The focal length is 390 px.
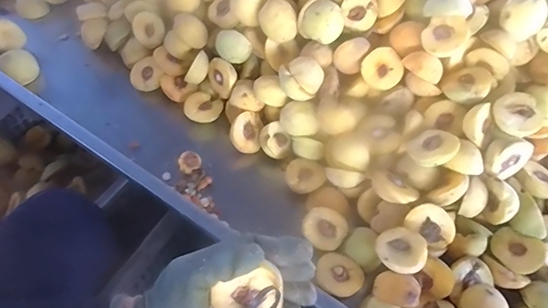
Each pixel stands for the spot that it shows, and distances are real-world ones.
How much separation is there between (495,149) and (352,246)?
231 millimetres

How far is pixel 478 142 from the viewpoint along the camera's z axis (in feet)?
1.771

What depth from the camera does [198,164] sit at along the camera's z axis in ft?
1.968

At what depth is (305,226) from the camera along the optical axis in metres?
0.537

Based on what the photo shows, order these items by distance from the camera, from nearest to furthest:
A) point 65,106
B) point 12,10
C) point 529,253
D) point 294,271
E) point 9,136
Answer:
point 294,271 → point 529,253 → point 65,106 → point 12,10 → point 9,136

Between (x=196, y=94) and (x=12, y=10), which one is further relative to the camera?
(x=12, y=10)

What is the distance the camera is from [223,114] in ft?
2.163

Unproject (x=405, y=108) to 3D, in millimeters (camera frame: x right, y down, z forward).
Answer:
(197, -69, 594)

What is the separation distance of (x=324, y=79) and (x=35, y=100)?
0.431 metres

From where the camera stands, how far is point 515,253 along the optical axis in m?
0.532

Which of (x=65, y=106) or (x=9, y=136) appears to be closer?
(x=65, y=106)

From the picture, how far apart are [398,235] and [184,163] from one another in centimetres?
32.0

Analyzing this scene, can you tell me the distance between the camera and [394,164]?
0.559 m

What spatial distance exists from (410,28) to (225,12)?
0.963ft

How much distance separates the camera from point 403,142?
0.564 meters

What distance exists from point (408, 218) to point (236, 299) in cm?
29.5

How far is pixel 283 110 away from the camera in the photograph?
24.39 inches

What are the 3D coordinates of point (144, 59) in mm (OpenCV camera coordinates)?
(-229, -167, 686)

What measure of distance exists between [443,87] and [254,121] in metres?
0.288

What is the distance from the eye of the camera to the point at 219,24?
65.9 centimetres

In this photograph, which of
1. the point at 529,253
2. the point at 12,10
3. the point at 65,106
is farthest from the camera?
the point at 12,10

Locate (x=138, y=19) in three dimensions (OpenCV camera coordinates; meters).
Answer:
(-0.236, -0.235, 0.679)
